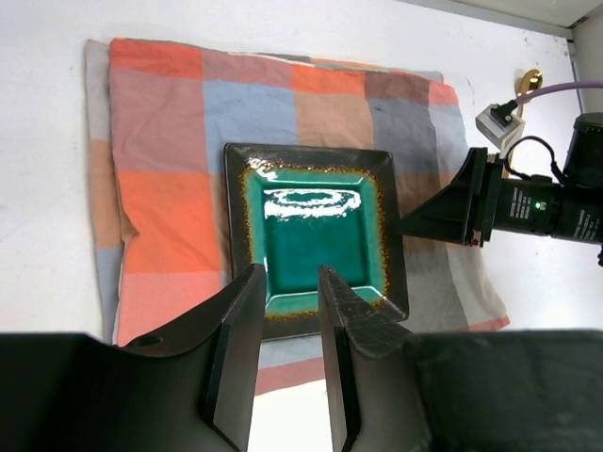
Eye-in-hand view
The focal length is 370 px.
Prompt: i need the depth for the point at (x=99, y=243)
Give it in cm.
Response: 34.1 cm.

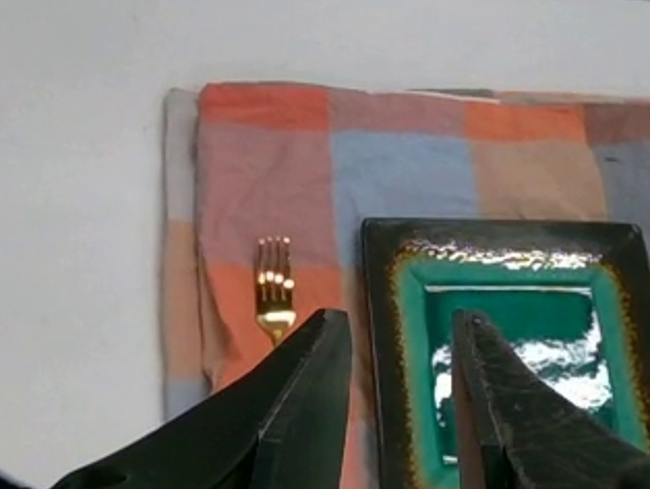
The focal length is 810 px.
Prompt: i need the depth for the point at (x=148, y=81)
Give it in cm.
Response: 58.9 cm.

